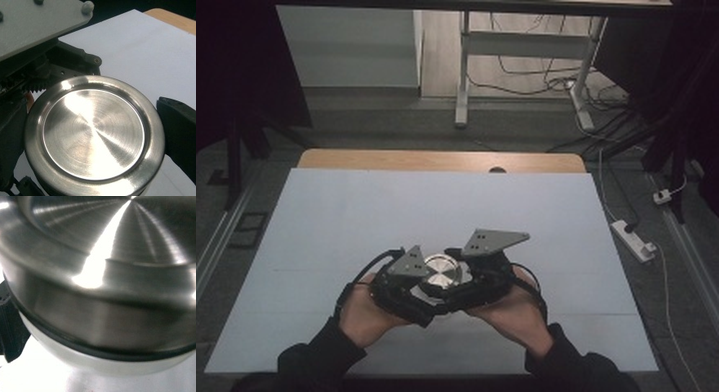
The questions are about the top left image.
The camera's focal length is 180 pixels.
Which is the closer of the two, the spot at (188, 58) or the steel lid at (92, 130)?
The steel lid at (92, 130).
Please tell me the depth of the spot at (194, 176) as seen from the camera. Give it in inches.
3.1 in.
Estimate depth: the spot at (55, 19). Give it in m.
0.078 m.
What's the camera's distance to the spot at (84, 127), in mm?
82 mm.
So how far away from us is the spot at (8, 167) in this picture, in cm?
6.8 cm.
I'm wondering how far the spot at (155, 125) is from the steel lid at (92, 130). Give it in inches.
1.2 in.
